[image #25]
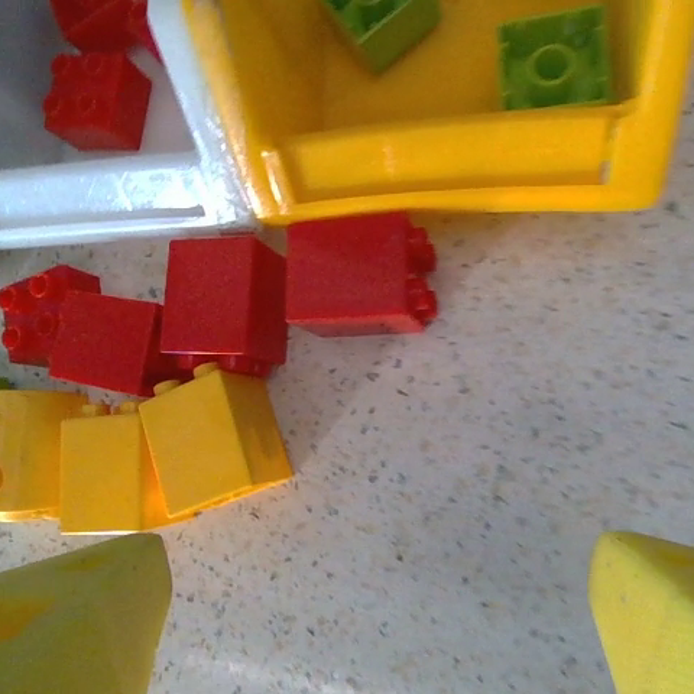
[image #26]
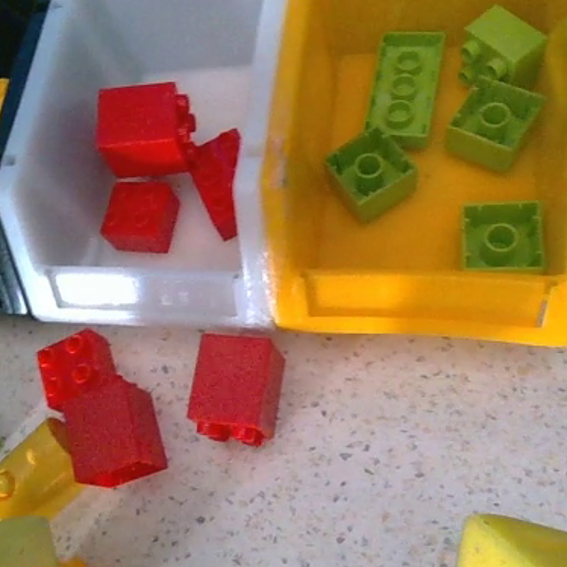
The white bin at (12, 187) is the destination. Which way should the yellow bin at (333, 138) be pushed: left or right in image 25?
left
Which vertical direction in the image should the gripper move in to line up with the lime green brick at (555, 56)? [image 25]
up
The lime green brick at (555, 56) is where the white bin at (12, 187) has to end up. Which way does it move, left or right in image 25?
right
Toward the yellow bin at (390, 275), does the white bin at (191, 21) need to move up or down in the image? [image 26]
down
